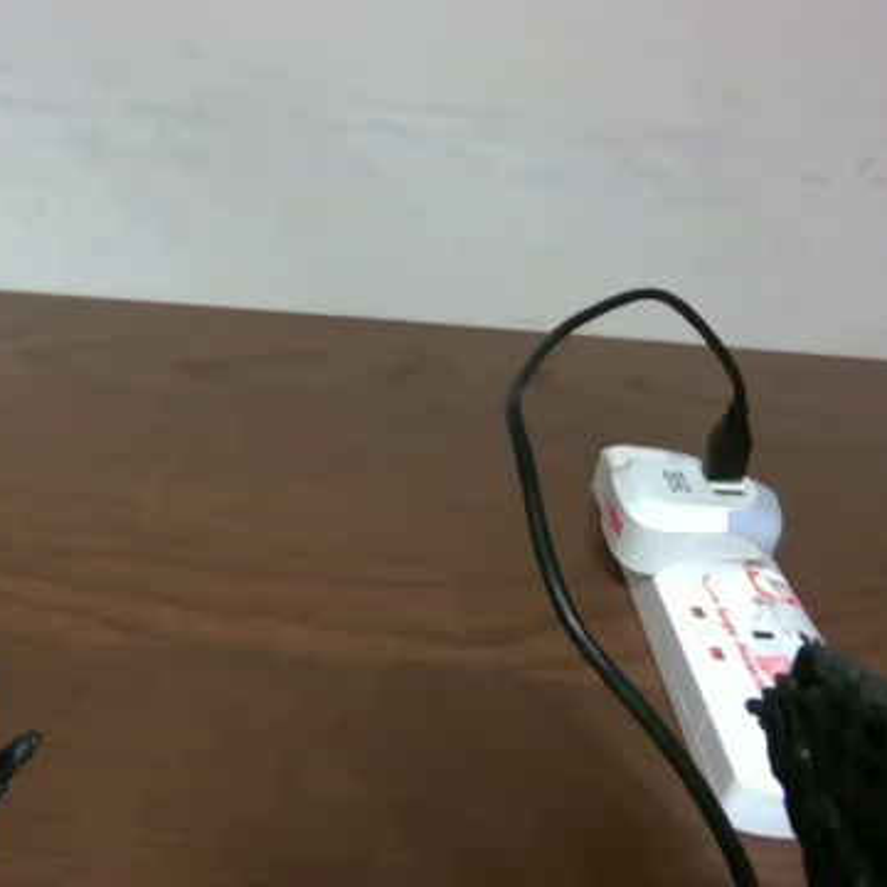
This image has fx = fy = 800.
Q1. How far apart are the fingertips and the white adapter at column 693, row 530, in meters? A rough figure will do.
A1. 0.27 m

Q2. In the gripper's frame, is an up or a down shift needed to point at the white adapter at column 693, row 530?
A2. down

